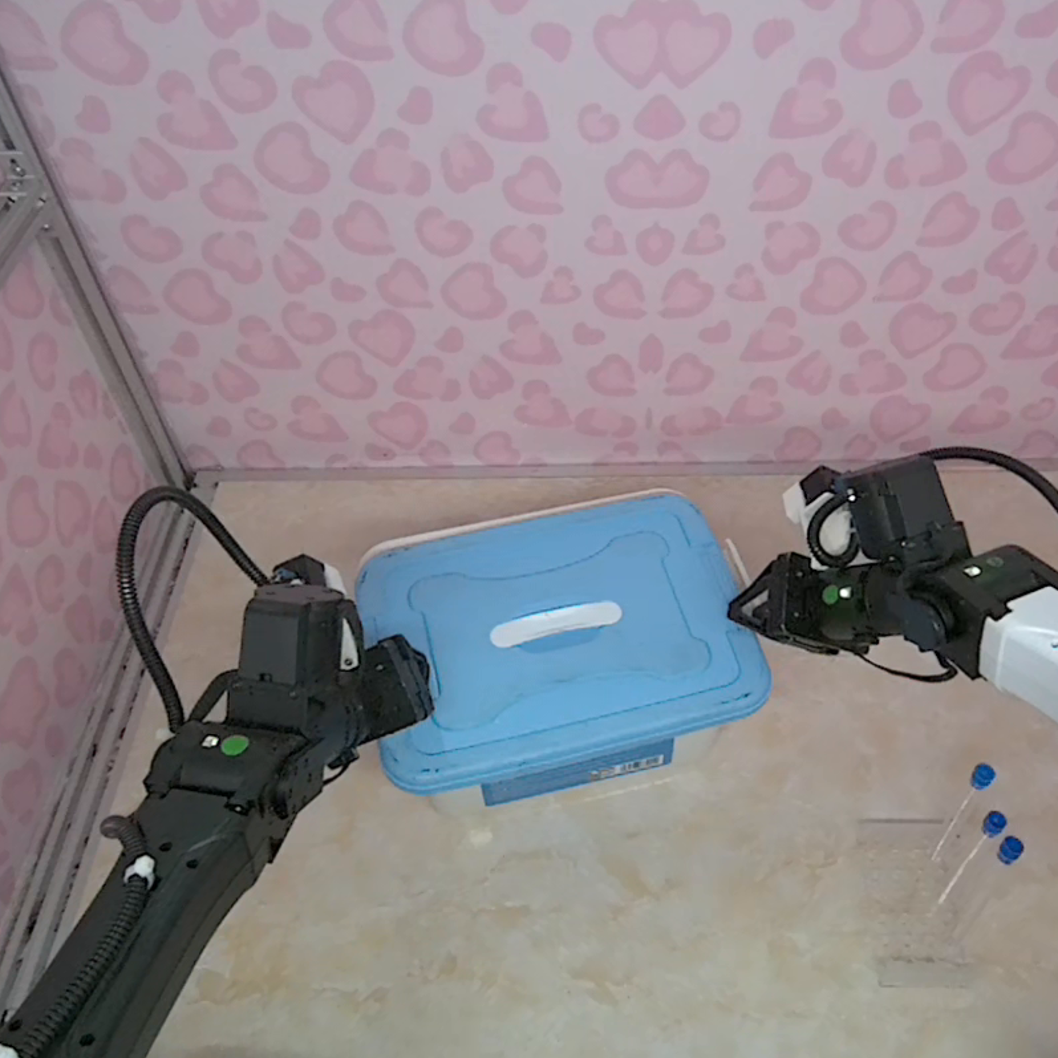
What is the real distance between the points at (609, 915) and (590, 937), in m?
0.026
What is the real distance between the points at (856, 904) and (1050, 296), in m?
0.681
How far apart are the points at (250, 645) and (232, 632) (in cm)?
51.0
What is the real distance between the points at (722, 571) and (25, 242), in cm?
70.6
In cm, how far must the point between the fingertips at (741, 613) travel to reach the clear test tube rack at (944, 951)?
33.9
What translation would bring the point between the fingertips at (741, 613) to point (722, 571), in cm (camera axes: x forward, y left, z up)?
5.3, 1.0, 3.6
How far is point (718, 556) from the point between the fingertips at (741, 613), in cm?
7.6
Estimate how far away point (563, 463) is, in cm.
125.7
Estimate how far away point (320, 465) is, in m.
1.260
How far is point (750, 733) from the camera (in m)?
1.003
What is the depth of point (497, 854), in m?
0.921
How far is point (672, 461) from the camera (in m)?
1.260
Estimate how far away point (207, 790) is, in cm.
54.5
